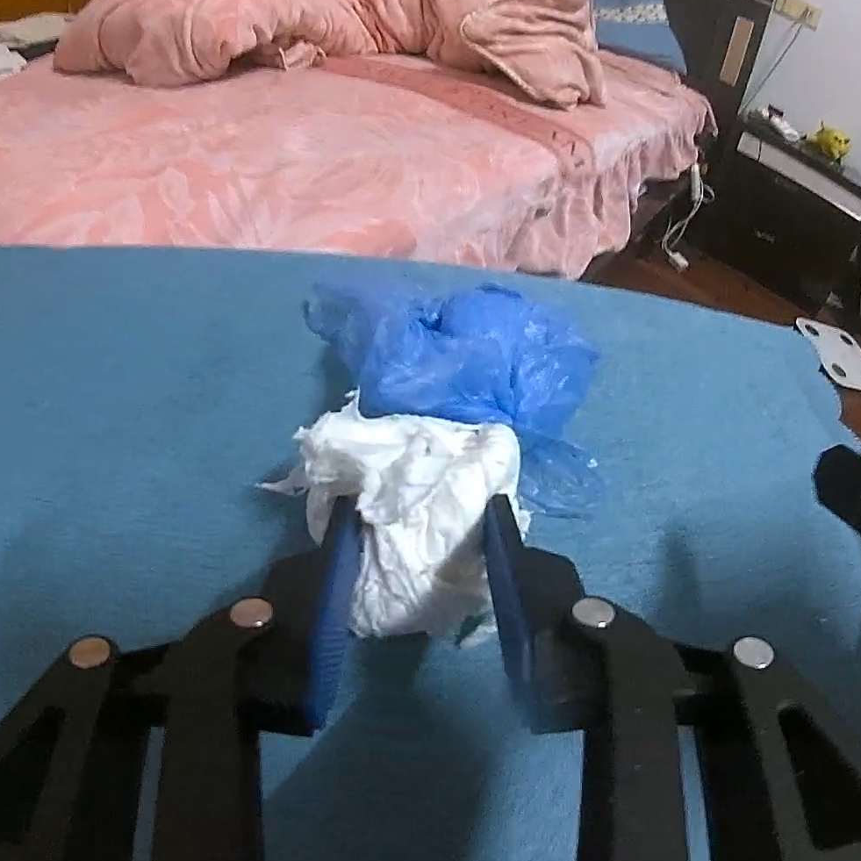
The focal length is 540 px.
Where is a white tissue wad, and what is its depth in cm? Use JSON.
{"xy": [425, 478], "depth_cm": 12.0}
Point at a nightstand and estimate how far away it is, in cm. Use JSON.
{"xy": [791, 212], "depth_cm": 128.7}
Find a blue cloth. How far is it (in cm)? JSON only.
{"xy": [20, 455], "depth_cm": 14.7}
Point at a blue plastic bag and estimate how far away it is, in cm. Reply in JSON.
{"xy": [478, 355], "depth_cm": 16.0}
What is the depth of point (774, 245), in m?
1.373
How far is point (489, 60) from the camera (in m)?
0.749
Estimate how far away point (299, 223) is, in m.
0.386
